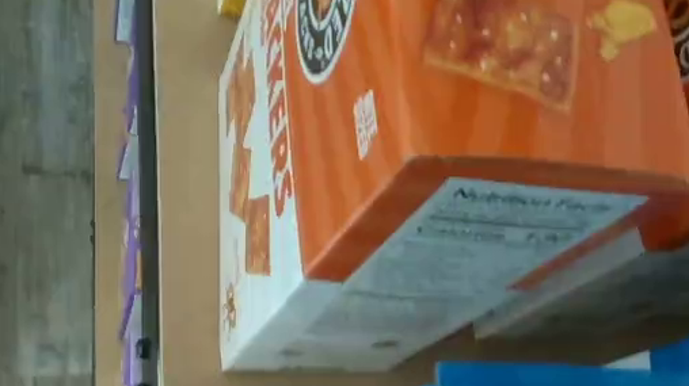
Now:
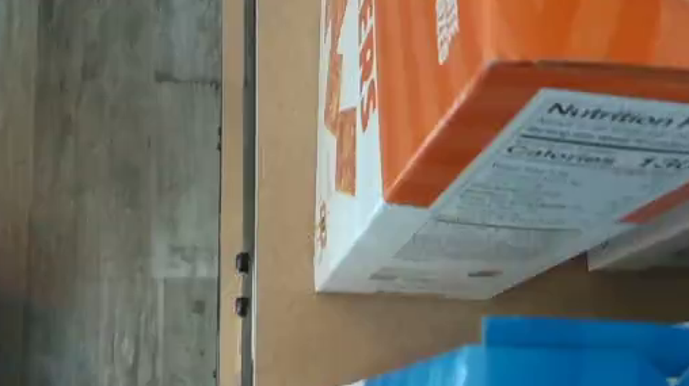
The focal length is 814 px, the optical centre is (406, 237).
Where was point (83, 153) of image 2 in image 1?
out of view
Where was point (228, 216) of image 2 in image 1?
[103, 309]
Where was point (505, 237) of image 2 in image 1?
[408, 308]
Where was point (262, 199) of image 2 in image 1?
[167, 286]
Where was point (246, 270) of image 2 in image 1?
[146, 356]
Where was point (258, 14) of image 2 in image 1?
[158, 111]
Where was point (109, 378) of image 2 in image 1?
out of view
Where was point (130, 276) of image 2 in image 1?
out of view
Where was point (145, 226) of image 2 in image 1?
[12, 324]
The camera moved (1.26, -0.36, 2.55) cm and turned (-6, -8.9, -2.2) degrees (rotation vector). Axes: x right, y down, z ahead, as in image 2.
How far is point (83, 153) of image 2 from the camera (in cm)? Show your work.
Same point in image 1: out of view, so can't triangulate
Depth by eye ≈ 103.2 cm
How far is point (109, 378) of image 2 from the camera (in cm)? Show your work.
Same point in image 1: out of view, so can't triangulate
Depth by eye ≈ 97.5 cm
